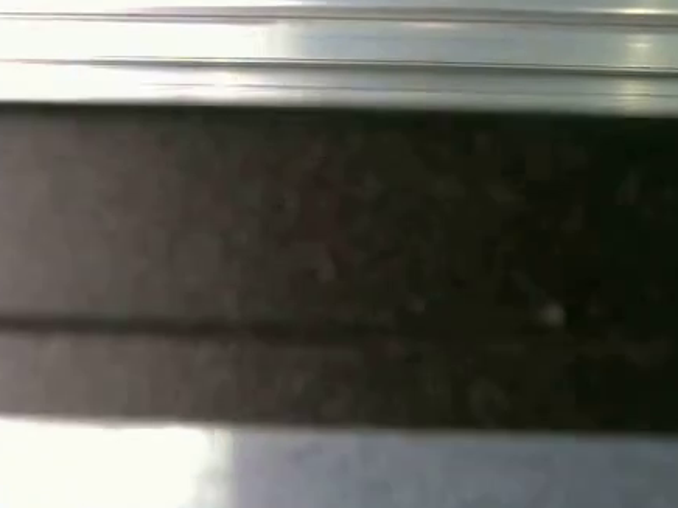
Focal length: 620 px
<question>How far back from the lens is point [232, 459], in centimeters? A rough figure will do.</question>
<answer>Around 18 cm.</answer>
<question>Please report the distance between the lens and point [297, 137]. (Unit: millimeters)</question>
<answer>Somewhere near 191 mm.</answer>
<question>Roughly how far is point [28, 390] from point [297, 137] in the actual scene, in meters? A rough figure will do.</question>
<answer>Looks like 0.11 m.</answer>
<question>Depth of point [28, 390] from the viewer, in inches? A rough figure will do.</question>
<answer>Roughly 7 in from the viewpoint.</answer>
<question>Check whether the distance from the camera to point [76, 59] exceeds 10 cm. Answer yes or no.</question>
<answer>Yes</answer>
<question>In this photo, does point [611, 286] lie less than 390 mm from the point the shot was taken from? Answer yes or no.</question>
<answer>Yes</answer>
